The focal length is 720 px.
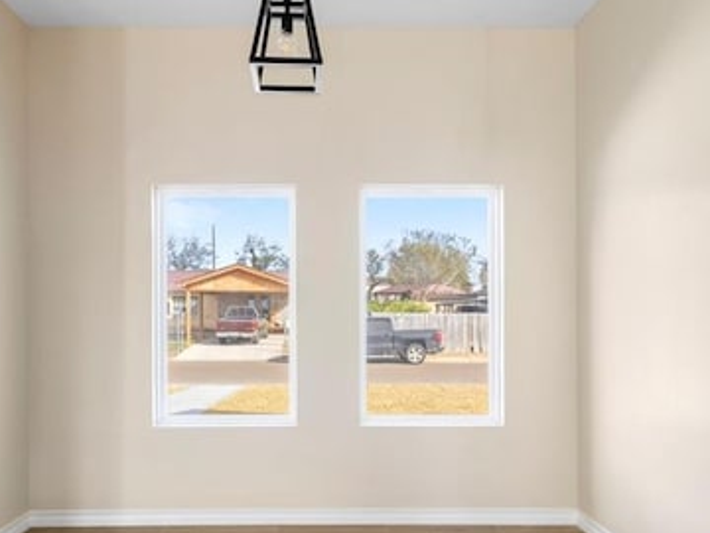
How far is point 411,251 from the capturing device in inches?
183

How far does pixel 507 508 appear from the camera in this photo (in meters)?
4.42

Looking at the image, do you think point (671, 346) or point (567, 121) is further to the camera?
point (567, 121)

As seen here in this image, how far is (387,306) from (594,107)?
1.67 meters

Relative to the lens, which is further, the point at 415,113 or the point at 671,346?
the point at 415,113

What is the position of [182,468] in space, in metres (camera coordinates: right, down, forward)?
(-1.07, 1.25, 4.34)

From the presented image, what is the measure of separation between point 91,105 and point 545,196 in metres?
2.85

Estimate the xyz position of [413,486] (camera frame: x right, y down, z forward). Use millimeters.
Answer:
(359, 1364, 4409)

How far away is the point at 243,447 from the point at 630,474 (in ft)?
7.25

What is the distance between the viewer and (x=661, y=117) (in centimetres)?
350

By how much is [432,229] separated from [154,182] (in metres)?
1.77

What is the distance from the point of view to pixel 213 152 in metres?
4.50

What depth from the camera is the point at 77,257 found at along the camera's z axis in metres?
4.40

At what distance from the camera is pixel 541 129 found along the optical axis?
15.1 feet

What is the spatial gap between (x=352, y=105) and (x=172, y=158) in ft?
3.79

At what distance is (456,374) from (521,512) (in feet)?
3.06

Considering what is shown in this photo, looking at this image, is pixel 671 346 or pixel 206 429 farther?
pixel 206 429

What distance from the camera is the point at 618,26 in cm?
402

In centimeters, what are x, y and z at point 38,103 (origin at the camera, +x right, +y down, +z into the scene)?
(-195, -100, 445)

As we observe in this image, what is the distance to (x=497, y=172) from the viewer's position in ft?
15.1

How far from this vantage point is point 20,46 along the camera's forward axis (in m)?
4.39
